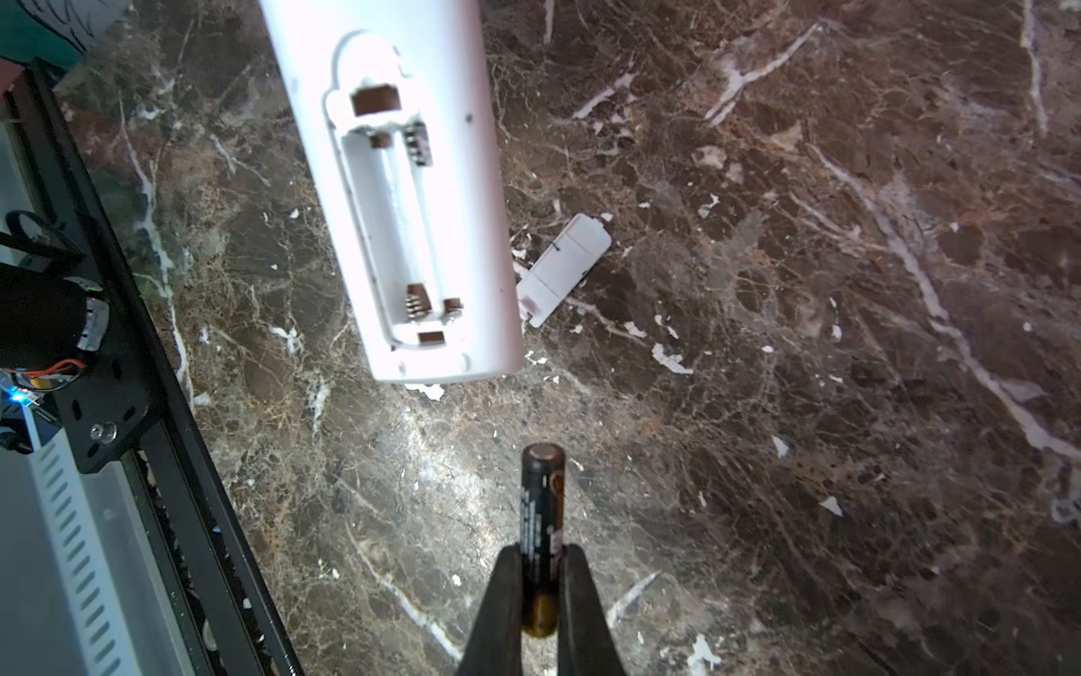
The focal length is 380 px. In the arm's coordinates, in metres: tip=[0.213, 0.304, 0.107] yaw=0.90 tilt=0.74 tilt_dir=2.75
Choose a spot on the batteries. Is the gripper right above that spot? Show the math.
Batteries: pixel (541, 516)
Where the gripper would land: (580, 511)
Offset right in the image ≈ 0.005 m, after correcting for the viewing angle (in raw pixels, the point is left of the landing spot)
Offset up in the image ≈ 0.013 m
Image right, in the arm's axes = (cos(yaw), sin(yaw)) = (cos(0.90), sin(0.90)) = (0.622, 0.783)
Image up, in the arm's axes = (-sin(yaw), cos(yaw)) = (-0.783, 0.622)
Move = offset right × image right + offset up × image up = 0.005 × (0.622, 0.783) + 0.013 × (-0.783, 0.622) = (-0.007, 0.012) m
Goal = tip + move = (0.213, 0.304) + (-0.007, 0.012) = (0.206, 0.316) m
Distance to move = √((-0.007)² + 0.012²) = 0.014 m
Lined up (within 0.02 m)? 0.014 < 0.02, so yes
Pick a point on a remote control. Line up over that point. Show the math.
Remote control: pixel (409, 176)
Where the gripper would land: (580, 511)
Offset right in the image ≈ -0.029 m
Offset up in the image ≈ 0.092 m
Image right, in the arm's axes = (cos(yaw), sin(yaw)) = (cos(0.90), sin(0.90)) = (0.622, 0.783)
Image up, in the arm's axes = (-sin(yaw), cos(yaw)) = (-0.783, 0.622)
Move = offset right × image right + offset up × image up = -0.029 × (0.622, 0.783) + 0.092 × (-0.783, 0.622) = (-0.090, 0.035) m
Goal = tip + move = (0.213, 0.304) + (-0.090, 0.035) = (0.123, 0.339) m
Distance to move = √((-0.090)² + 0.035²) = 0.097 m
Lined up already (within 0.02 m)? 0.097 ≥ 0.02, so no
